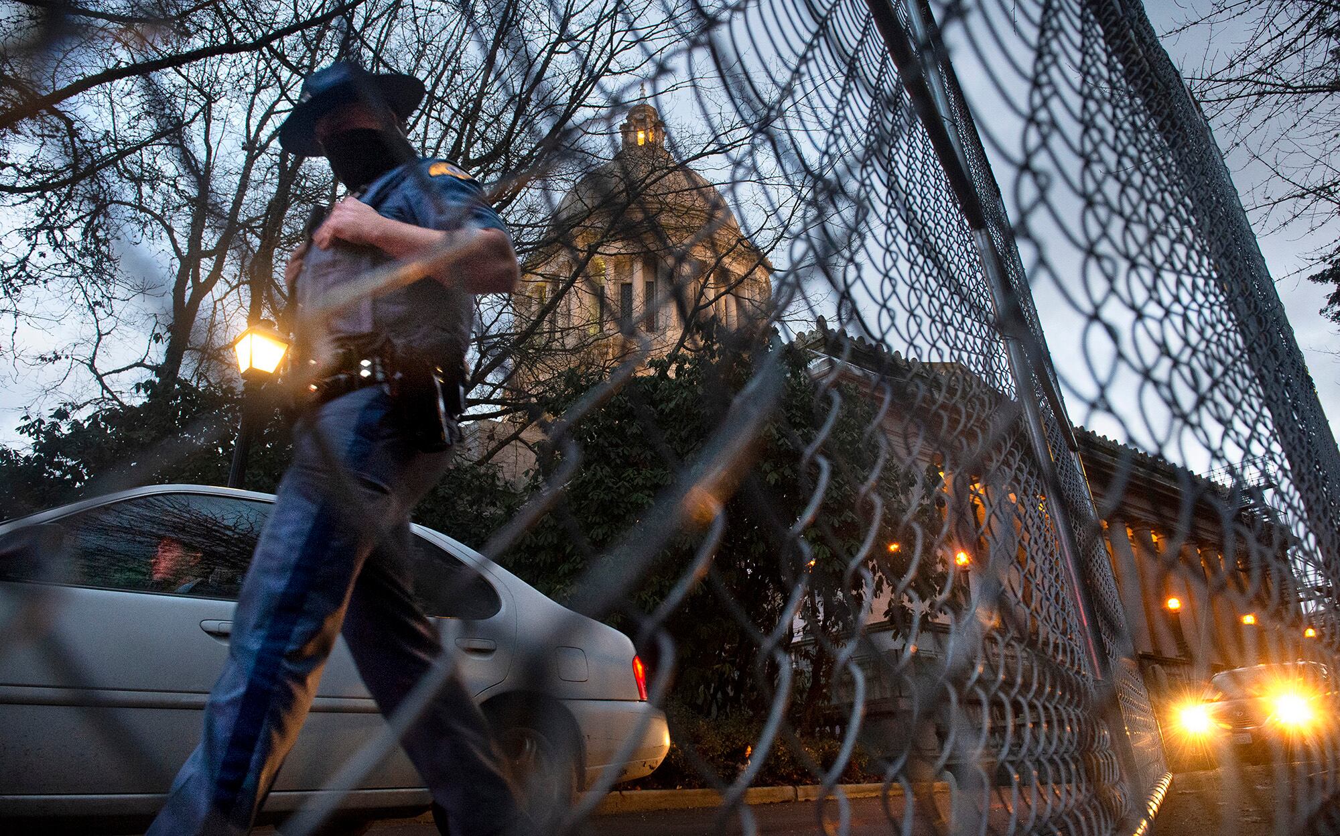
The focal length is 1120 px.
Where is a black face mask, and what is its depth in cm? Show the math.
Position in the image: (364, 154)
Endpoints: (327, 158), (413, 147)
Span in the image = sqrt((413 - 327)^2 + (158 - 147)^2) = 87 px
Real span ≈ 22.7 cm
Depth = focal length * real span / span in the image = 1120 * 22.7 / 87 = 292.2 cm
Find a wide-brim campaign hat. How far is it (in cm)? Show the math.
Position in the image: (344, 92)
Endpoints: (279, 126), (413, 76)
Span in the image = sqrt((413 - 279)^2 + (126 - 76)^2) = 143 px
Real span ≈ 36.5 cm
Depth = focal length * real span / span in the image = 1120 * 36.5 / 143 = 285.9 cm
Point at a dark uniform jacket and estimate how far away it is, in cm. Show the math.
Position in the image: (422, 299)
Endpoints: (320, 355), (454, 165)
Span in the image = sqrt((454 - 320)^2 + (355 - 165)^2) = 232 px
Real span ≈ 56.8 cm
Depth = focal length * real span / span in the image = 1120 * 56.8 / 232 = 274.2 cm
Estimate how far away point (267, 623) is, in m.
2.457
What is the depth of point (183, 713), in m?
4.370
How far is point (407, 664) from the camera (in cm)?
277.4
